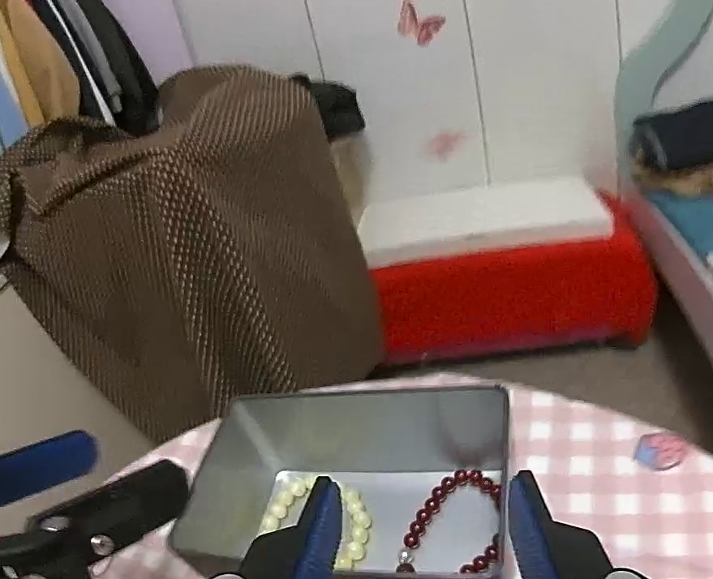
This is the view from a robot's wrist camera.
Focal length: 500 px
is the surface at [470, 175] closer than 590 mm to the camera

No

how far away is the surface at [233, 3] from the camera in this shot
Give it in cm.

121.7

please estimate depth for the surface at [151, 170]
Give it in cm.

67.1

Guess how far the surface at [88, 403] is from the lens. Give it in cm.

95.3

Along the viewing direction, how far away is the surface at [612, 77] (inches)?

46.2

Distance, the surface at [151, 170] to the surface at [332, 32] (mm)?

806

